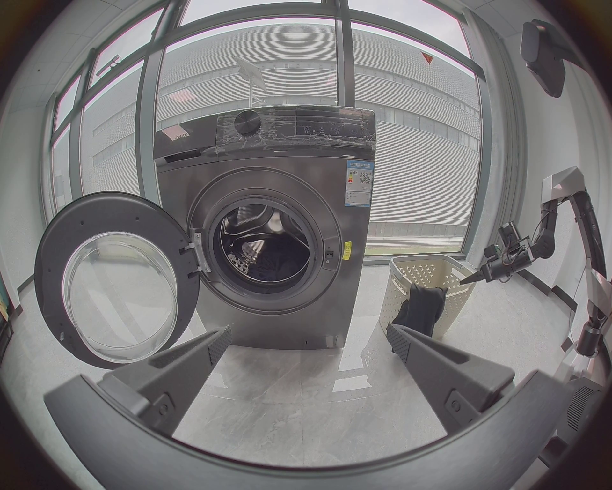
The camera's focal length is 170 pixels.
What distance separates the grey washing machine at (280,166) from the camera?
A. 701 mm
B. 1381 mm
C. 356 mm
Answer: C
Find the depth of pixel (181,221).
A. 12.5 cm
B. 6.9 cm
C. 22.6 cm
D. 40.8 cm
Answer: D
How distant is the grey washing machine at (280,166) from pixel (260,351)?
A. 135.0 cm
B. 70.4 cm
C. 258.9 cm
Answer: B
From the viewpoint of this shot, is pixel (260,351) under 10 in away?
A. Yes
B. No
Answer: B
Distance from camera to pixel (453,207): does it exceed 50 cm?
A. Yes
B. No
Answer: A
